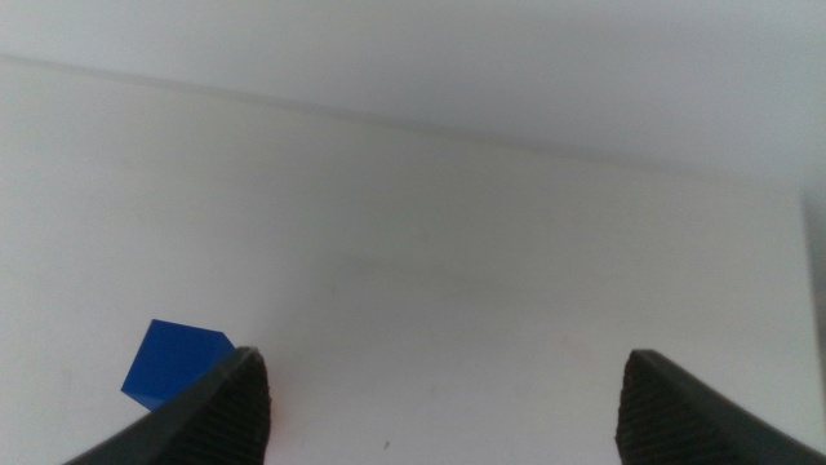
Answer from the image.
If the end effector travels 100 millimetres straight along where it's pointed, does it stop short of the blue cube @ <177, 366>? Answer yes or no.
Yes
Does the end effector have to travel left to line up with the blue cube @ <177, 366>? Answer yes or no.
Yes
